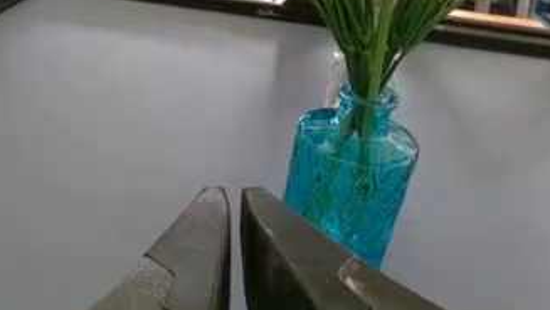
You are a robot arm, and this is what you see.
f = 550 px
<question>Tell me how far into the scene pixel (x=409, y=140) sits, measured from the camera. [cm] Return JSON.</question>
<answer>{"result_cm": 29.7}</answer>
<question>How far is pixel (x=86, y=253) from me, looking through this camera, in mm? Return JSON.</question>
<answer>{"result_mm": 302}</answer>
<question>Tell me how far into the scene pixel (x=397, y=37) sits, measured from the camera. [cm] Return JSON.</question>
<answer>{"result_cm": 26.5}</answer>
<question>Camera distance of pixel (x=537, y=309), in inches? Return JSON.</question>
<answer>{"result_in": 13.3}</answer>
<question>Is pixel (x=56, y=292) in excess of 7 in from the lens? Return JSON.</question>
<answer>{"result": true}</answer>
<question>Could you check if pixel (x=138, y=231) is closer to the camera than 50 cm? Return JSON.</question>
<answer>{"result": true}</answer>
